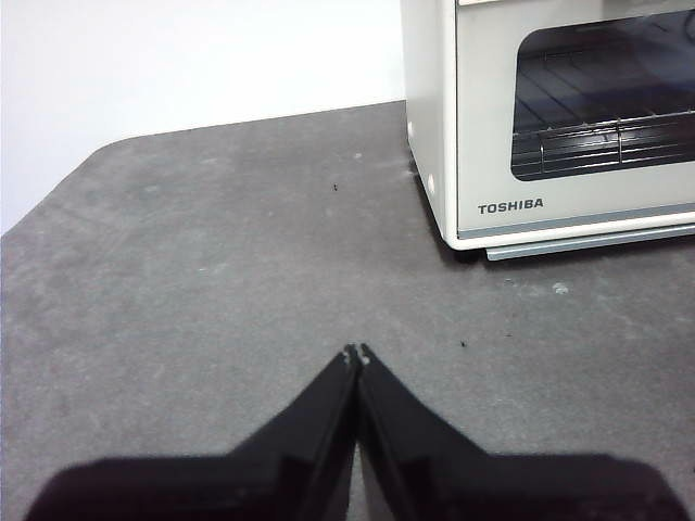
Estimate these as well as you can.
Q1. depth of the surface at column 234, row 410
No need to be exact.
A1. 27 centimeters.

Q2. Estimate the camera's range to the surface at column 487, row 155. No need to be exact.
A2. Around 30 centimeters.

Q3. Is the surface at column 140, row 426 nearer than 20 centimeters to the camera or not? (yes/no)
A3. no

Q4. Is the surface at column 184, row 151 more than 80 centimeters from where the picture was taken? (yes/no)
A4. no

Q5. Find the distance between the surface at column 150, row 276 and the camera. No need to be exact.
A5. I'd estimate 40 centimeters.

